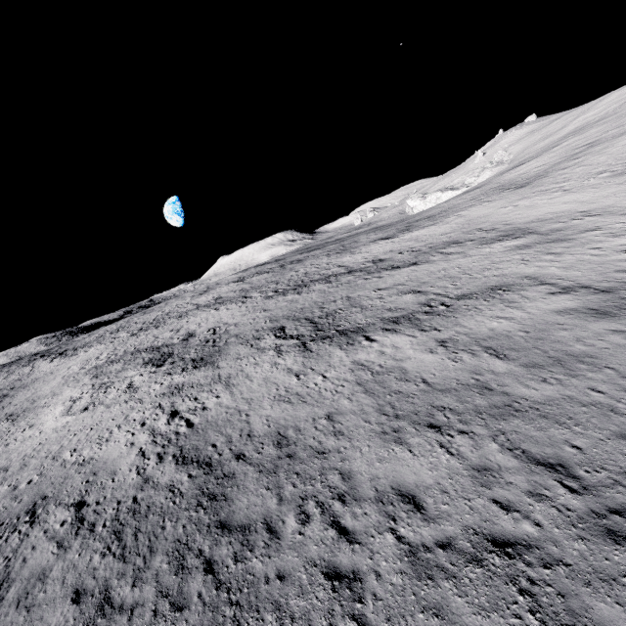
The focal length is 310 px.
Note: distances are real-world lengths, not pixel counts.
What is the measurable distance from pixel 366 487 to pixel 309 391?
6.41 metres

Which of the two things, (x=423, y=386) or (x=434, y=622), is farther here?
(x=423, y=386)

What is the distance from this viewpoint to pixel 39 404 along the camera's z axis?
3106 cm

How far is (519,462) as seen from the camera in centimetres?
923

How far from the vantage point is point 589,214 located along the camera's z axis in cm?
2673

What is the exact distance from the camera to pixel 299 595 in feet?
24.8

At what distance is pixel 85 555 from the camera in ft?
34.4

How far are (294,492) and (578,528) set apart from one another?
752cm

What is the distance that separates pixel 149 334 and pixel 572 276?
156 feet

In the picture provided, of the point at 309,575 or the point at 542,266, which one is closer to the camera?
the point at 309,575

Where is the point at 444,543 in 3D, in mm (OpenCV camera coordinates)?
(3267, 5721, 7773)

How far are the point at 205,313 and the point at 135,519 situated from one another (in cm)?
3448

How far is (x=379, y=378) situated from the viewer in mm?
15148

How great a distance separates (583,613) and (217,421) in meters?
13.9

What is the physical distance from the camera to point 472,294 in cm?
2066

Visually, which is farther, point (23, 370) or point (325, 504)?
point (23, 370)

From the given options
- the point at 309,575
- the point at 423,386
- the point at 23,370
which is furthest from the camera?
the point at 23,370

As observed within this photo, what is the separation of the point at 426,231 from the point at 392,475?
39867 millimetres

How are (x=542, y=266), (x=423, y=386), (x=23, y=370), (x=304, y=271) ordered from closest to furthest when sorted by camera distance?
(x=423, y=386), (x=542, y=266), (x=304, y=271), (x=23, y=370)

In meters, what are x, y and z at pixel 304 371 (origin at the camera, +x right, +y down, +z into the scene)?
(-0.48, 3.33, 17.92)

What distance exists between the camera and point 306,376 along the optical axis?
56.9 feet

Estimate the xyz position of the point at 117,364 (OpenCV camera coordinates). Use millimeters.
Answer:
(-21509, 5660, 34500)

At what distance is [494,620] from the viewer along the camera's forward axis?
6.25 meters
